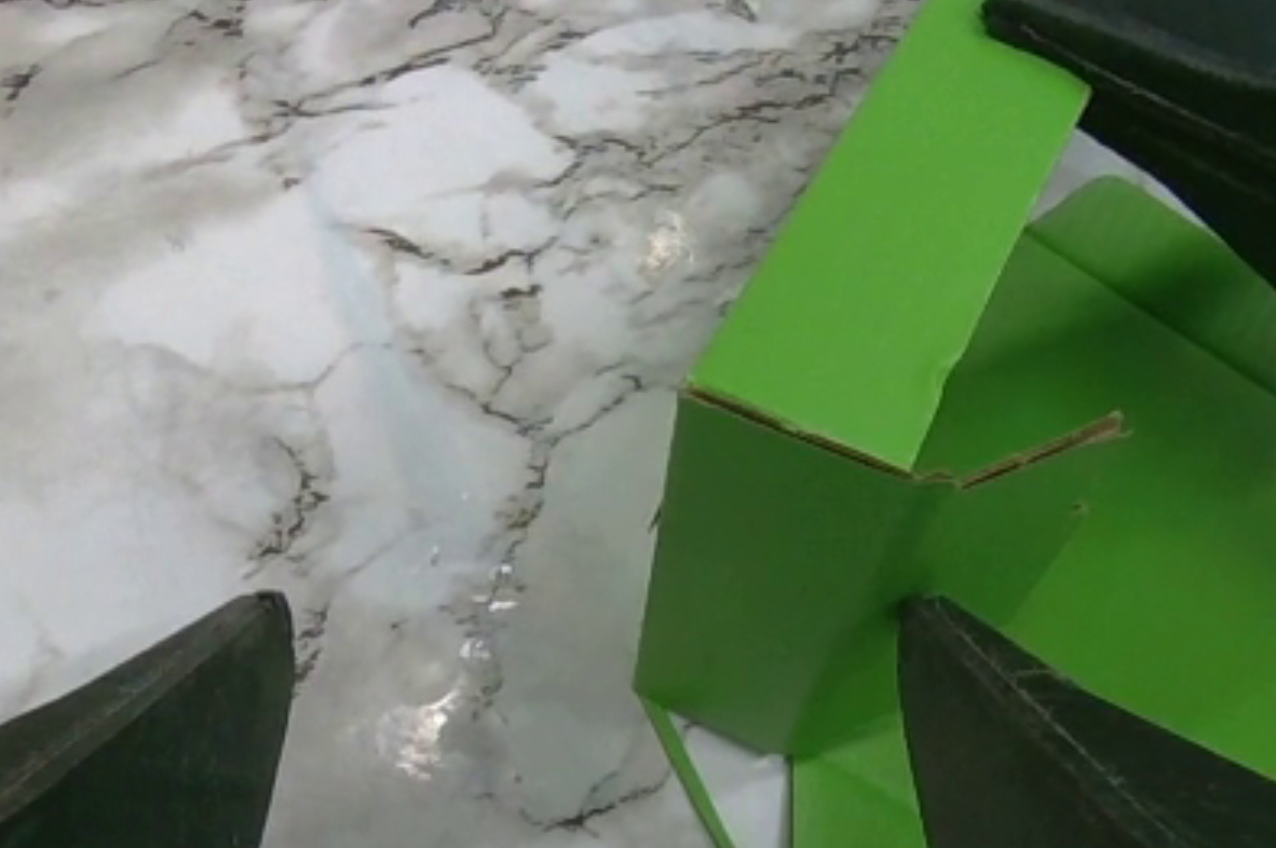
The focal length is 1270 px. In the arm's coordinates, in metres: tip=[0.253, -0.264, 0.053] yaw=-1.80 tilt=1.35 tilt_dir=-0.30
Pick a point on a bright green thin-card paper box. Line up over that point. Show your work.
Bright green thin-card paper box: at (1125, 487)
Going straight down, the gripper lands at: (524, 718)
Offset right in the image ~ 0.108 m
Offset up in the image ~ 0.050 m
Image right, in the arm's axes = (cos(yaw), sin(yaw)) = (cos(-1.80), sin(-1.80)) = (-0.227, -0.974)
Image up, in the arm's axes = (-sin(yaw), cos(yaw)) = (0.974, -0.227)
Move = offset right * image right + offset up * image up = 0.108 * (-0.227, -0.974) + 0.050 * (0.974, -0.227) = (0.024, -0.117) m
New position = tip + move = (0.253, -0.264) + (0.024, -0.117) = (0.277, -0.381) m
Distance to move = sqrt(0.024**2 + (-0.117)**2) = 0.119 m
Already lined up (within 0.02 m)? 0.119 >= 0.02, so no
